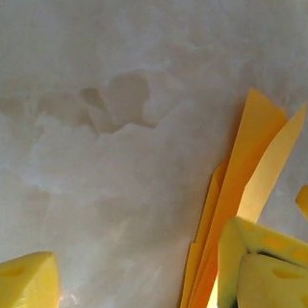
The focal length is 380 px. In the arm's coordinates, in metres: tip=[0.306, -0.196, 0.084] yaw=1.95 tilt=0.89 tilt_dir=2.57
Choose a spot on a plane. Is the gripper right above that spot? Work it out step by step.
Plane: pixel (235, 208)
Spot straight below the gripper: (18, 224)
Error right in the picture ≈ 0.131 m
Error up in the picture ≈ -0.008 m, ignoring height (the point only appears above the landing spot because of the viewpoint)
Picture right, in the arm's axes = (cos(yaw), sin(yaw)) = (cos(1.95), sin(1.95)) = (-0.370, 0.929)
Picture up, in the arm's axes = (-sin(yaw), cos(yaw)) = (-0.929, -0.370)
Move = error right · picture right + error up · picture up = 0.131 · (-0.370, 0.929) + (-0.008) · (-0.929, -0.370) = (-0.041, 0.125) m
Goal = tip + move = (0.306, -0.196) + (-0.041, 0.125) = (0.265, -0.071) m
Length of the move = √((-0.041)² + 0.125²) = 0.132 m
Lined up (within 0.02 m)? 0.132 ≥ 0.02, so no
